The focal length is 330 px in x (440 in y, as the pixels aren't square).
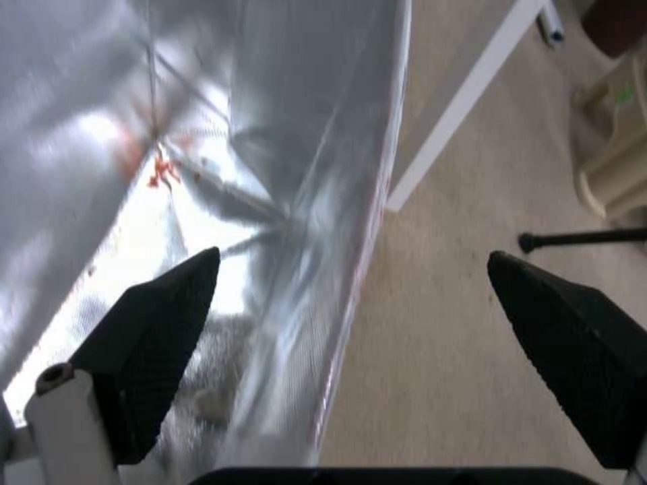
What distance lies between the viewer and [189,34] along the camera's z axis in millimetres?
297

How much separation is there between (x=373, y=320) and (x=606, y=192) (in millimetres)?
668

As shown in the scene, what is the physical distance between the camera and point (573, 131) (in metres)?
0.82

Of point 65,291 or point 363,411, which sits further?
point 363,411

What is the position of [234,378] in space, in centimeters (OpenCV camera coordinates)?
(-9.5, 10.9, 35.4)

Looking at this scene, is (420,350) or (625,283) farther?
(625,283)

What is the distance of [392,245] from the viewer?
0.49m

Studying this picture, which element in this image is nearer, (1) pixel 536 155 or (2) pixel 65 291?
(2) pixel 65 291

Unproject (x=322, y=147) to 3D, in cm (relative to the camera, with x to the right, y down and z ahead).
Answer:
(0.0, -7.6, 34.2)

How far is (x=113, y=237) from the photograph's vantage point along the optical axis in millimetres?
358

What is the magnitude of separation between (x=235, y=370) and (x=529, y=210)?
1.966 feet

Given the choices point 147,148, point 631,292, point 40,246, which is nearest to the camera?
point 40,246

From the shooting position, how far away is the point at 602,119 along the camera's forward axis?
2.991 ft

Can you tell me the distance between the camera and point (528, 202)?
0.65 meters

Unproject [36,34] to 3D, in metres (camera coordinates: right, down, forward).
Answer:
(-0.217, -0.120, 0.246)

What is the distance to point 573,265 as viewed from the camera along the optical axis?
0.63 meters

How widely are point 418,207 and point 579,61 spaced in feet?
2.91

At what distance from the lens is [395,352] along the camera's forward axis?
0.43 metres

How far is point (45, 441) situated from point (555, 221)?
2.637 feet

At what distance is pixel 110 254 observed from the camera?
35.1 centimetres

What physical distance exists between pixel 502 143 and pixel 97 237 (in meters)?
0.73

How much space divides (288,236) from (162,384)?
351 millimetres

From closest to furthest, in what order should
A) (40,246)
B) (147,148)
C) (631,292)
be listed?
(40,246), (147,148), (631,292)
